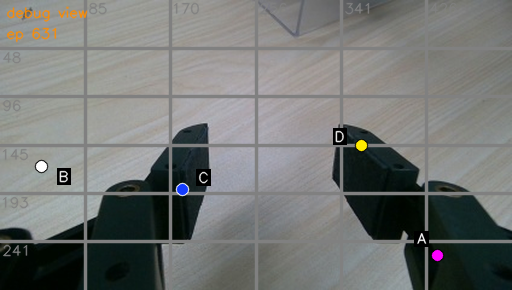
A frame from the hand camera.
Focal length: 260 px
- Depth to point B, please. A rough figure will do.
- 138 millimetres
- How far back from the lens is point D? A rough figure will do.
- 89 millimetres
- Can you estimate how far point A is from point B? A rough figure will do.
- 175 millimetres
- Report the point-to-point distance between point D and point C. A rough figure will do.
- 60 millimetres
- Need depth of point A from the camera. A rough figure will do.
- 59 millimetres
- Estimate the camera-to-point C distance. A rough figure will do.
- 76 millimetres
